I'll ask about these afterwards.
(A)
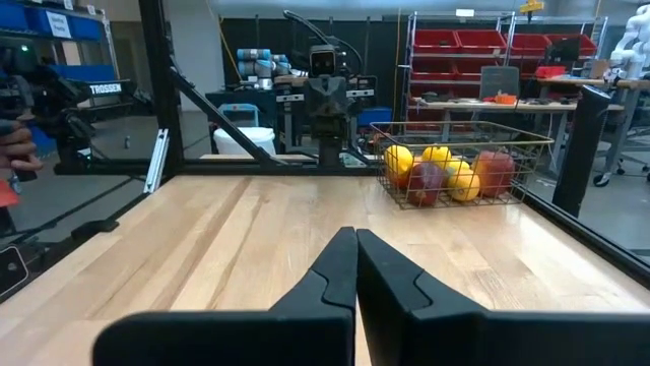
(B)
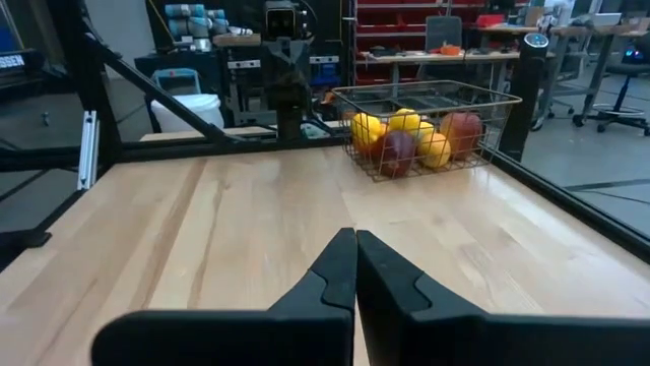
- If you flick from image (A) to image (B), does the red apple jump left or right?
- left
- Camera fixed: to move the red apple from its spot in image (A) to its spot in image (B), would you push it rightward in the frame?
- no
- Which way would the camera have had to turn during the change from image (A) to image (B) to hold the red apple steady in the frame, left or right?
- left
